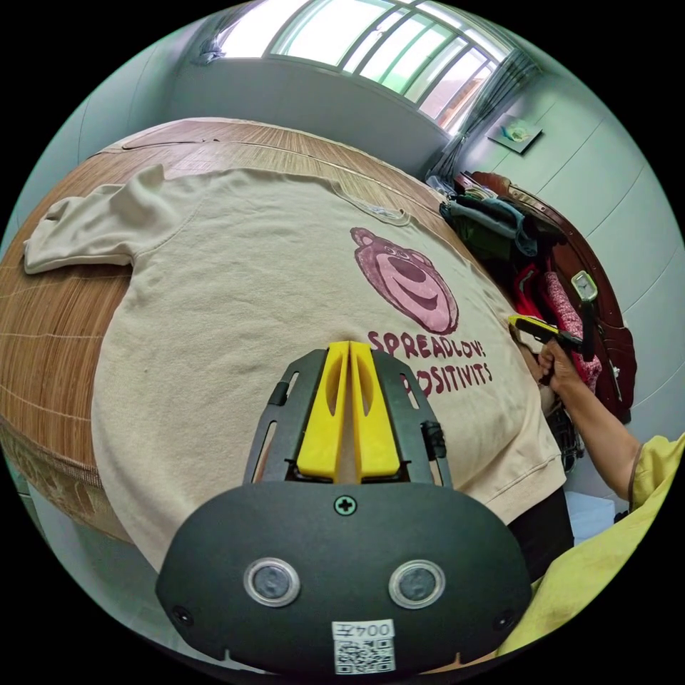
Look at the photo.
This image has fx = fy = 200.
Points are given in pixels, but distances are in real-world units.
Input: Work out how far the point at (494, 265) is from the point at (463, 251). Reply in plain English.
Output: Approximately 0.271m.
Input: Work out how far the point at (457, 266) is from the point at (490, 314). Reply in plain English.
Output: Approximately 0.168m.
Input: Work out how far the point at (469, 265) is from the point at (367, 440). Reply in plain English.
Output: Approximately 0.700m.
Input: From this vantage point, how far off is the point at (457, 266)? Reply in plain English.
Output: 0.502m or so.
Input: Estimate the camera's range to the point at (494, 265). Reply in plain English.
Output: It's roughly 0.755m from the lens.
Input: What depth does the camera see the point at (367, 440) at? Reply in plain English.
Output: Estimated at 0.071m.
